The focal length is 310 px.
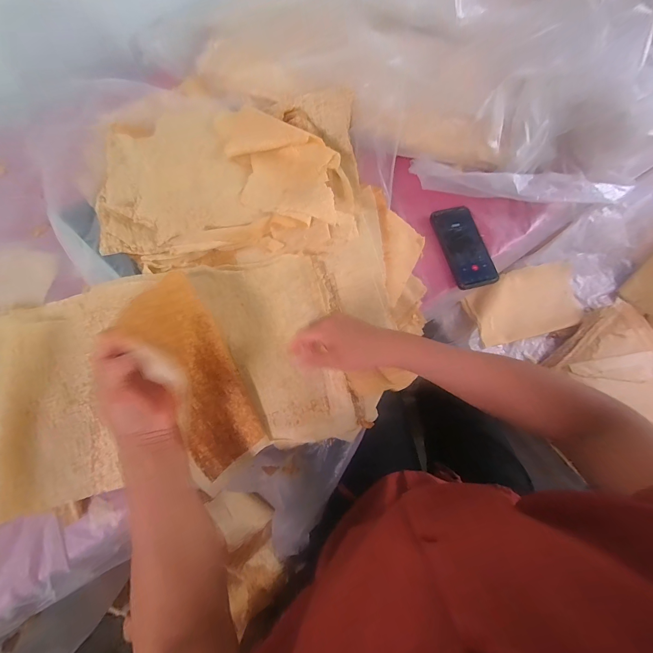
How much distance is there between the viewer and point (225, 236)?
20.13 inches

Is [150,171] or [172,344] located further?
[150,171]

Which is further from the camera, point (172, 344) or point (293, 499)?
point (293, 499)

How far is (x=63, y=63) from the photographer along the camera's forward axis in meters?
0.746

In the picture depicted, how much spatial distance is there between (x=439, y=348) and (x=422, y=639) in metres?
0.250

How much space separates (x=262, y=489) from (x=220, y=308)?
0.928 ft

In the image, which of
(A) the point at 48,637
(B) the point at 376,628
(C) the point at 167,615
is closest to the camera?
(B) the point at 376,628

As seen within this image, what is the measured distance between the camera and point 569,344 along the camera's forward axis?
0.629 m

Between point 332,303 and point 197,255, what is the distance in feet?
0.784

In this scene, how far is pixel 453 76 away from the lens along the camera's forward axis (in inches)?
21.97

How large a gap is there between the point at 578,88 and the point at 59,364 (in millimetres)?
990

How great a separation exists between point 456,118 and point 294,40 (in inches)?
15.67

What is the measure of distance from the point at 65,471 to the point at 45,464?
0.028 m

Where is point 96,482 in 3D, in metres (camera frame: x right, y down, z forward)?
(-0.303, 0.206, 0.404)

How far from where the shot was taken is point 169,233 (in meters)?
0.503

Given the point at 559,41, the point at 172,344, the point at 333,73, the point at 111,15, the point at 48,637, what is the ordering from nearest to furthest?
the point at 172,344 → the point at 48,637 → the point at 559,41 → the point at 333,73 → the point at 111,15

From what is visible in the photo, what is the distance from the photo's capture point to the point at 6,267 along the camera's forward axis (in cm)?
50.0

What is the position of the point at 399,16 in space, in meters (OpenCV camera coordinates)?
(0.153, -0.648, 0.641)

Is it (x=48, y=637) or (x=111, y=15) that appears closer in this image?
(x=48, y=637)

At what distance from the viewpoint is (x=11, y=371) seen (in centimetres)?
42.3

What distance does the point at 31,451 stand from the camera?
399mm

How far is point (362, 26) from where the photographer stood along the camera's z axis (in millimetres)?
653

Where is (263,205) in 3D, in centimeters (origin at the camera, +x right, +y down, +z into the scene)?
(-11.0, -21.0, 53.4)
